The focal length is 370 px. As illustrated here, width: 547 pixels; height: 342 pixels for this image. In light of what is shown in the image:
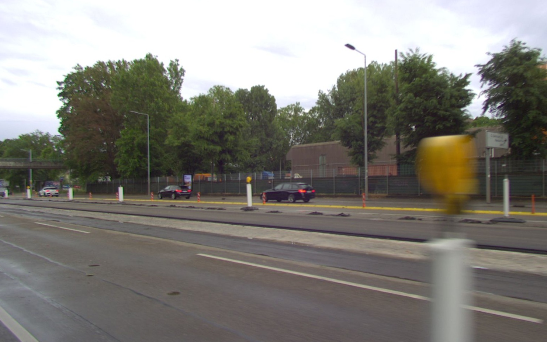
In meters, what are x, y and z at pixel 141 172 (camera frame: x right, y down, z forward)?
(-18.54, 0.22, 52.85)

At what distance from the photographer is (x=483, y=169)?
25207 mm

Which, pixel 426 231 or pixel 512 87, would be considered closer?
pixel 426 231

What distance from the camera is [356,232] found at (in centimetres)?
898

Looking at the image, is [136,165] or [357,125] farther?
[136,165]

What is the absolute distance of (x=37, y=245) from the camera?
818 cm

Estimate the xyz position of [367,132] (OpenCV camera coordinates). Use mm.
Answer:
(8049, -3145, 30999)

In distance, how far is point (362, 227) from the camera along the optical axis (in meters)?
9.43

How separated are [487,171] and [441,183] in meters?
3.00

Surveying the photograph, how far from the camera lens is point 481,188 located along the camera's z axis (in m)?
23.2

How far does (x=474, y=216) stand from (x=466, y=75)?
1063 cm

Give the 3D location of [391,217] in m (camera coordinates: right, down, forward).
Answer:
(3.50, 1.35, 10.73)

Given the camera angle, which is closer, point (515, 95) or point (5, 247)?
point (5, 247)

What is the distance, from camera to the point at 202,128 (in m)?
39.5

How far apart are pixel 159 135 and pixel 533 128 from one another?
160 ft

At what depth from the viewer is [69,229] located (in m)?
10.9

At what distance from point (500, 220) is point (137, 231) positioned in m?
9.62

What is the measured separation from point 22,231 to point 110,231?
8.88 feet

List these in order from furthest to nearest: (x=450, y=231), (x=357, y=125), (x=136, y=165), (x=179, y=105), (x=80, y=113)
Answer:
(x=80, y=113) → (x=179, y=105) → (x=136, y=165) → (x=357, y=125) → (x=450, y=231)

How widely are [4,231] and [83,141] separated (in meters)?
58.2

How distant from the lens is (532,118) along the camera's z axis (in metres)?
21.3

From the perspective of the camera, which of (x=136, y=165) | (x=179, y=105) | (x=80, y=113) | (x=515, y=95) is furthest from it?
(x=80, y=113)

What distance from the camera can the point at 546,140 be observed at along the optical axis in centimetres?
2114
